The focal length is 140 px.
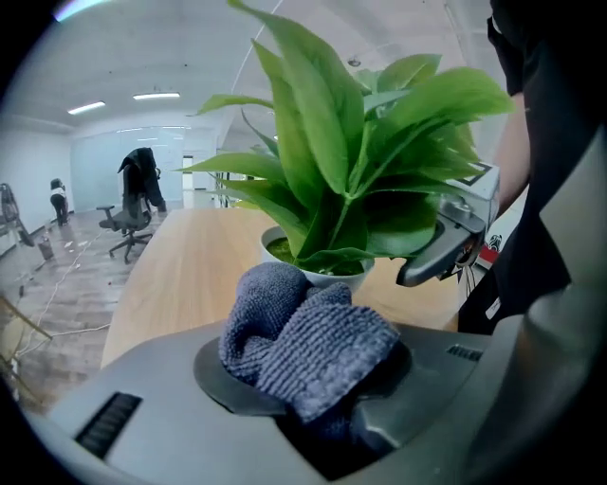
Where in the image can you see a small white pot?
[321,276]

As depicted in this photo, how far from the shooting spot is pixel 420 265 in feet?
0.341

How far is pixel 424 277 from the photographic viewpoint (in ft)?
0.336

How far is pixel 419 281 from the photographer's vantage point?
4.11 inches

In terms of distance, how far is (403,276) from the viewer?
110mm

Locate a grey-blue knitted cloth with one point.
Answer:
(308,342)
